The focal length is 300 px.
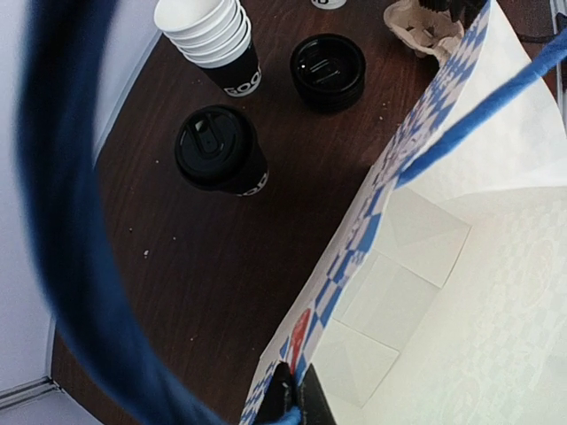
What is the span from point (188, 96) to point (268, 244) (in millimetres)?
268

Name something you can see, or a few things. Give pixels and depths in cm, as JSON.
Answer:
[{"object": "takeout coffee", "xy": [219, 149], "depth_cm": 26.9}]

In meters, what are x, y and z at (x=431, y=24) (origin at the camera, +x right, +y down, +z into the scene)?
(0.214, -0.299, 0.351)

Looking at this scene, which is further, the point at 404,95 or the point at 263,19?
the point at 263,19

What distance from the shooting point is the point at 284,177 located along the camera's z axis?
0.381 m

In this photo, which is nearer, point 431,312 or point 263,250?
point 431,312

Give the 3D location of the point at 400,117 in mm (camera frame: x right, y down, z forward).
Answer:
(145, -139, 364)

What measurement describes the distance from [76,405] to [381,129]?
740 millimetres

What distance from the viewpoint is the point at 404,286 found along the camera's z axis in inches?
12.94

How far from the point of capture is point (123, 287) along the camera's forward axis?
0.407m

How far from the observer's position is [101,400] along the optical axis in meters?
0.397

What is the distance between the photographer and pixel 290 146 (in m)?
0.385

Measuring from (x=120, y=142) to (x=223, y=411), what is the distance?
1.501ft

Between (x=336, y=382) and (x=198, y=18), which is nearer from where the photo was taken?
(x=198, y=18)

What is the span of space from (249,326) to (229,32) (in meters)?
0.351

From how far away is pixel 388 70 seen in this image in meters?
0.374

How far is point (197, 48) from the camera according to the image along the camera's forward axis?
0.890 ft

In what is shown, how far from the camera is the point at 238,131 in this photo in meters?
0.267
